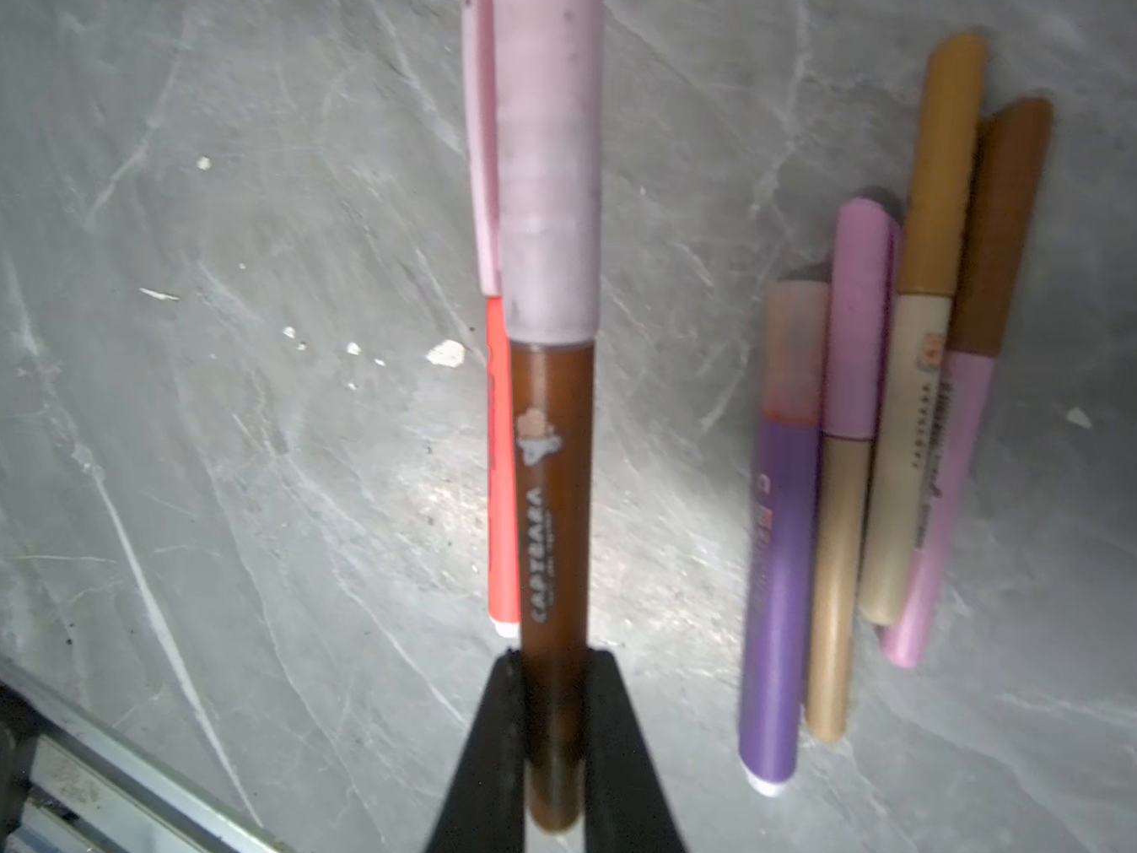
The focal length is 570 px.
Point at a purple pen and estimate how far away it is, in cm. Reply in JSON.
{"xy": [795, 303], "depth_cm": 15.2}
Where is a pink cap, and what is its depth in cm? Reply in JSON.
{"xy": [863, 251], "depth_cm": 14.6}
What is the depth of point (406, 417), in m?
0.20
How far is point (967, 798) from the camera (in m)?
0.16
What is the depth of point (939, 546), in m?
0.15
